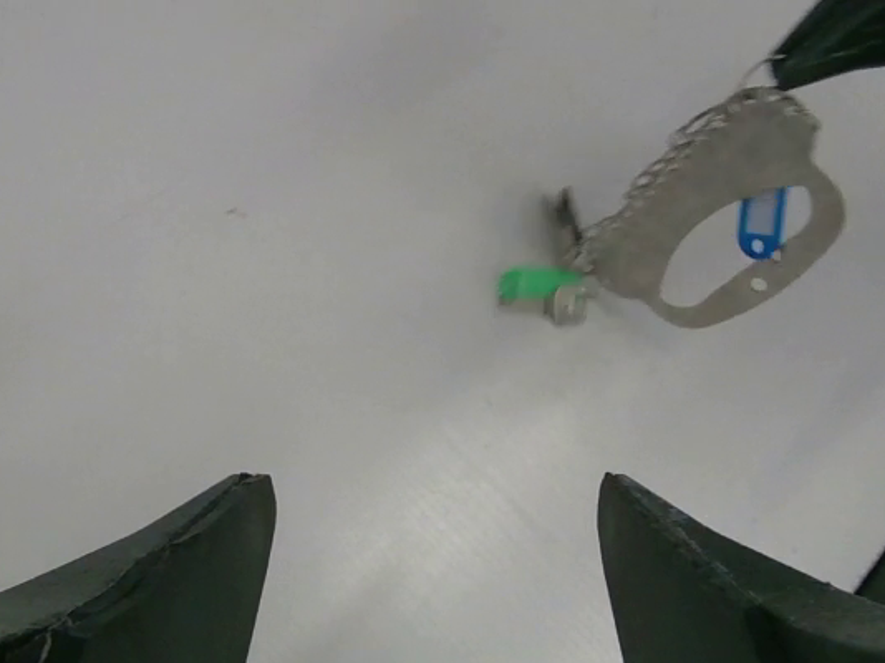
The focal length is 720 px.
If the camera stays put, does the blue-tagged key need to go right or left to end up horizontally centred?
Left
Moving the blue-tagged key toward the green tag: is that a move to the left or to the right in this view?
Left
Can you tell me whether moving the gripper 15 centimetres forward would leave its fingertips short of the green tag?
Yep
